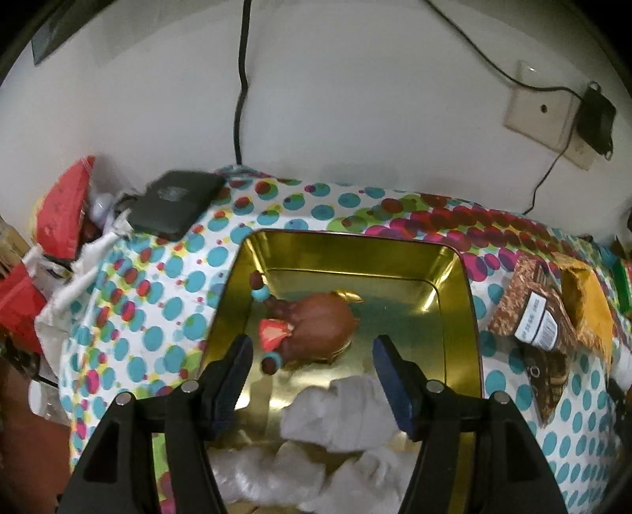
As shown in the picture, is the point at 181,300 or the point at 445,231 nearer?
the point at 181,300

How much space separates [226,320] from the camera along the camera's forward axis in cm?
14.3

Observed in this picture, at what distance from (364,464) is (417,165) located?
28.4cm

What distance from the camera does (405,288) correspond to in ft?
0.62

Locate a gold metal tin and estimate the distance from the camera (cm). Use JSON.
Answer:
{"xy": [454, 301], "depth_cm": 14.7}

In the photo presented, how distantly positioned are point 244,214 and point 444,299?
21.7 cm

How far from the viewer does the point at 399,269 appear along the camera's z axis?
18.1cm

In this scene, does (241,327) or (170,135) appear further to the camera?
(170,135)

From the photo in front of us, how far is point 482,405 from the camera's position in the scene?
0.198ft

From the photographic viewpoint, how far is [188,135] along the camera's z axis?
24.9 centimetres

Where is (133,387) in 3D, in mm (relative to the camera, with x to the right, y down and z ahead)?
(-158, 102, 152)

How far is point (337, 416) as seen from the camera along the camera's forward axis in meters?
0.11

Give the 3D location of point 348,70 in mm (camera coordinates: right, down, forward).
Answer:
(35, -191, 167)

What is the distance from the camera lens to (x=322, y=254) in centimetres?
17.9

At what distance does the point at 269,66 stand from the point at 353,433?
302mm

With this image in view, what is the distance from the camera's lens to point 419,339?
166 millimetres

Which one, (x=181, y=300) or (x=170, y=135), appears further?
(x=170, y=135)

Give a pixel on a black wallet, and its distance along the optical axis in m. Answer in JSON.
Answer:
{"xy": [174, 202], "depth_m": 0.248}

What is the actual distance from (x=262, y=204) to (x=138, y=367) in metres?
0.22
